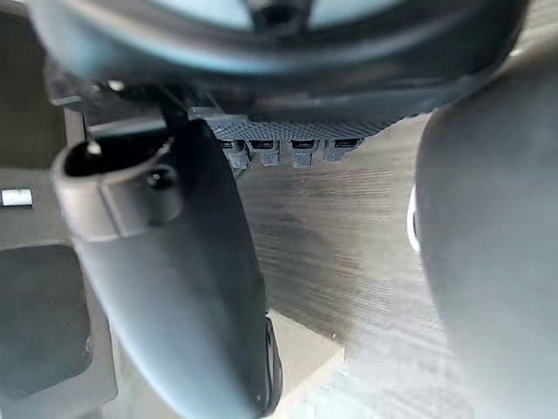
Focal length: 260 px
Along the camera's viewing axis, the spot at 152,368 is 5.4 centimetres out.
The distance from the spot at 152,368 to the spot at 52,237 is 46.0 centimetres.
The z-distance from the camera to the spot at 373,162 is 69.6 centimetres.
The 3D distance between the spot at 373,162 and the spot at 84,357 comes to 72.7 centimetres.
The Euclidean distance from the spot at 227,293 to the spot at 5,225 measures 46.9 centimetres.
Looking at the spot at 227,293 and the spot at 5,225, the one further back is the spot at 5,225.
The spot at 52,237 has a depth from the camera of 38.7 centimetres.
